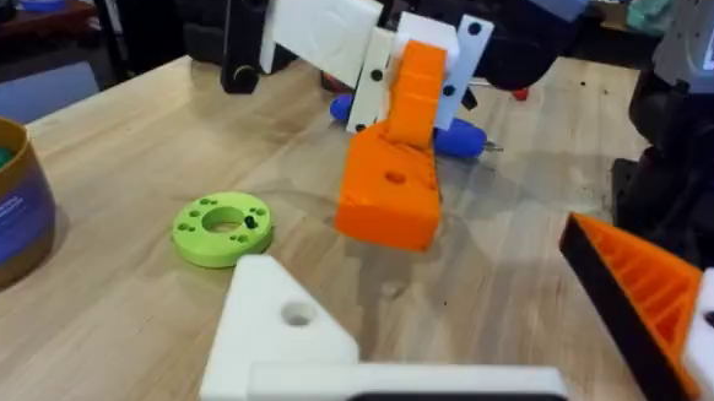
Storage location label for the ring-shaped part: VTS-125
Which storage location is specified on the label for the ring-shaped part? The specified storage location is VTS-125.
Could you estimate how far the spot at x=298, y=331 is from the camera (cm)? ~12.6 centimeters.
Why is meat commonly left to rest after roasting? Resting allows the meat to retain more of its juices when it is carved.
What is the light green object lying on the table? It is a round, ring-shaped part with a central opening and several small holes.
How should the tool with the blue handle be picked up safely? By the handle, avoiding the metal tip.
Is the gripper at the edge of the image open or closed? It appears to be open.
